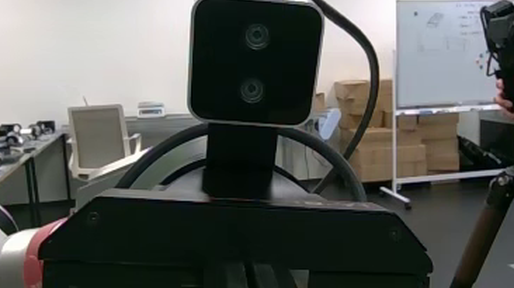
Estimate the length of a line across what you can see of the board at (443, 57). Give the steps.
True size: about 92.6 cm
Opposite edges: (442, 0), (445, 104)
Size in pixels = sqrt((445 - 442)^2 + (104 - 0)^2) = 104 px
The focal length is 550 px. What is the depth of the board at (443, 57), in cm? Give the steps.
Depth = focal length * true size / size in pixels = 550 * 92.6 / 104 = 489.7 cm
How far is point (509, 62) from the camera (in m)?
0.982
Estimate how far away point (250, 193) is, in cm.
18.1
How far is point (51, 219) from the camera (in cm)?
434.7
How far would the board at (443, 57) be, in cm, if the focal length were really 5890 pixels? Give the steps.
Depth = focal length * true size / size in pixels = 5890 * 92.6 / 104 = 5244.4 cm
